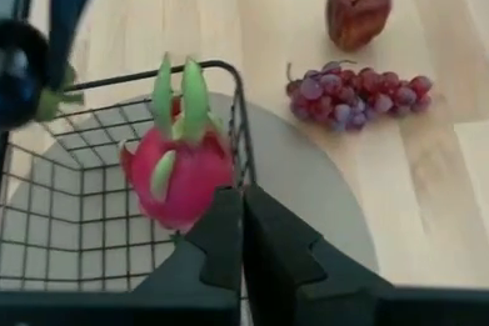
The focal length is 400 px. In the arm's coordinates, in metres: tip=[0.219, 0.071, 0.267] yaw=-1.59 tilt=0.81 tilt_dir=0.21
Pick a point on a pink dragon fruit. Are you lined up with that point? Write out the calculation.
Pink dragon fruit: at (179, 175)
Spot straight below the gripper: (274, 280)
Error right in the image ≈ -0.063 m
Error up in the image ≈ 0.072 m
Image right, in the arm's axes = (cos(yaw), sin(yaw)) = (cos(-1.59), sin(-1.59)) = (-0.019, -1.000)
Image up, in the arm's axes = (-sin(yaw), cos(yaw)) = (1.000, -0.019)
Move = error right × image right + error up × image up = -0.063 × (-0.019, -1.000) + 0.072 × (1.000, -0.019) = (0.073, 0.062) m
New position = tip + move = (0.219, 0.071) + (0.073, 0.062) = (0.292, 0.133) m
Distance to move = √(0.073² + 0.062²) = 0.096 m
Lined up (within 0.02 m)? 0.096 ≥ 0.02, so no
